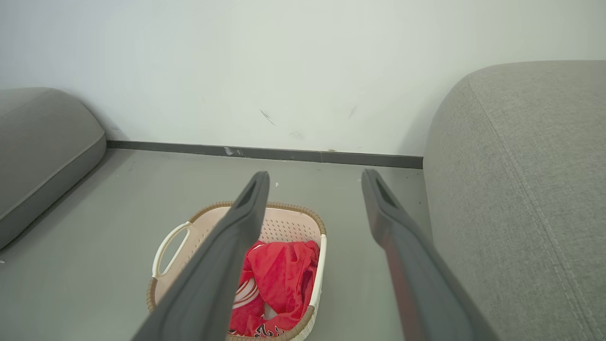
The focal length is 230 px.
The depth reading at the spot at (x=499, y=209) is 22 cm.
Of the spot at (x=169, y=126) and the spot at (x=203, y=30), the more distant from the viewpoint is the spot at (x=169, y=126).
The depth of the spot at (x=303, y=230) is 48 cm.
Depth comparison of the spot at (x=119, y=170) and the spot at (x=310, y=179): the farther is the spot at (x=119, y=170).
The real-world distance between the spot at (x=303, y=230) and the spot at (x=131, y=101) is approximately 77 cm.
